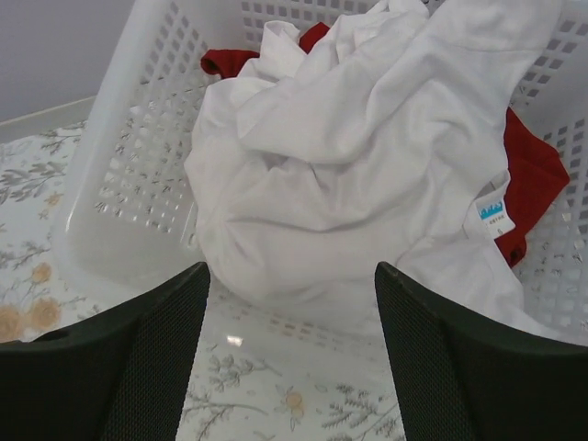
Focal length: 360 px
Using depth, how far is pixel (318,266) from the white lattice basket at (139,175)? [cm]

Roughly 15 cm.

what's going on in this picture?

a gripper's two dark fingers reach over a plastic basket with holes in its sides, which holds some crumpled white and red cloth.

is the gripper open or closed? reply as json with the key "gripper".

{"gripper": "open"}

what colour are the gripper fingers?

black

